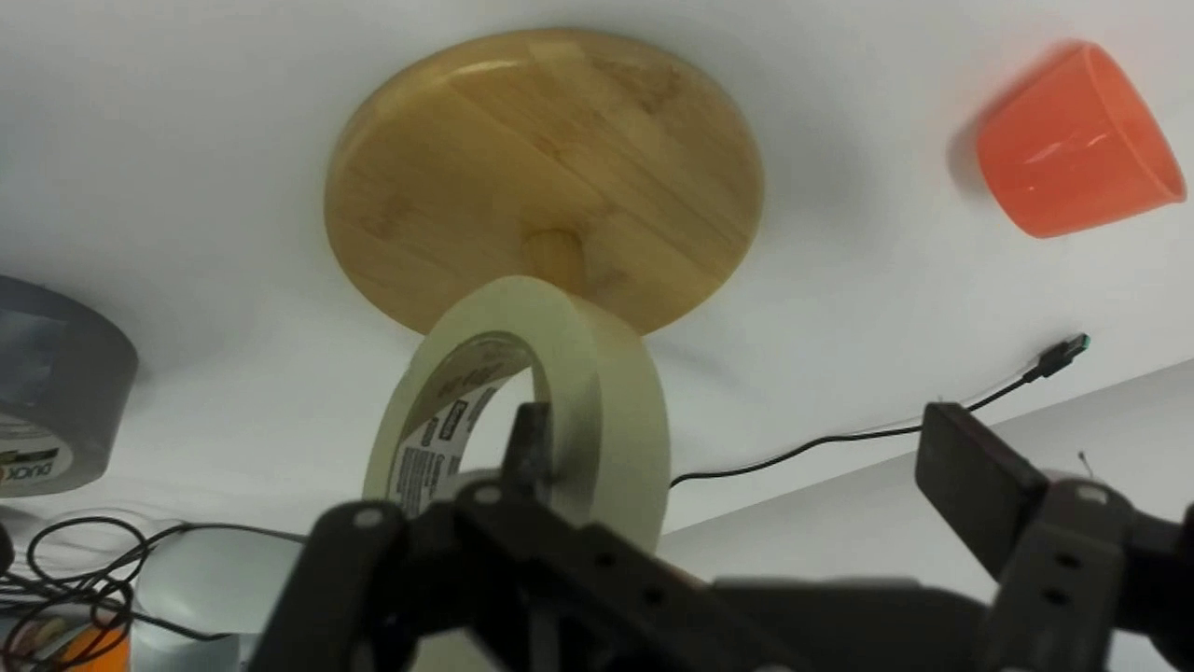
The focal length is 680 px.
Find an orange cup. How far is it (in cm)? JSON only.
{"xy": [1074, 150], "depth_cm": 22.2}
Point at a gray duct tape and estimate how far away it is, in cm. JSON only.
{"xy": [93, 382], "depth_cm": 27.2}
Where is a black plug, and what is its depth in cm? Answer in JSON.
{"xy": [1053, 358], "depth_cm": 42.9}
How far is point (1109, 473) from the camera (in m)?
0.52
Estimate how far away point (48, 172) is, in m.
0.22
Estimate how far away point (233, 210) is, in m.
0.25
